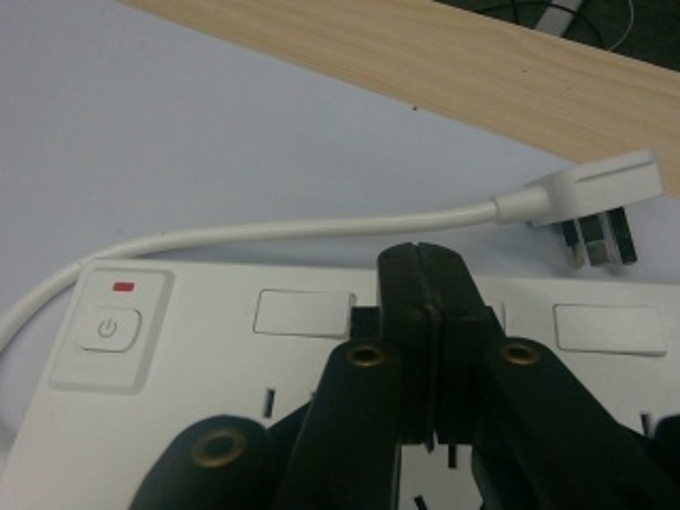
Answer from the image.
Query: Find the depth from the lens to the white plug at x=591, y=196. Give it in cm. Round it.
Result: about 14cm
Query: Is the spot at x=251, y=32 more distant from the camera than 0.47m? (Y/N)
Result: N
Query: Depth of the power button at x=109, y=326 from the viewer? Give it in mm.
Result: about 144mm
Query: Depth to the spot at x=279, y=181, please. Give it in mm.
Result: about 196mm
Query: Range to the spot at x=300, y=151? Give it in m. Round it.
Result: about 0.20m
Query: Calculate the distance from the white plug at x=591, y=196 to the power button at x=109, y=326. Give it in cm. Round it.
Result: about 15cm
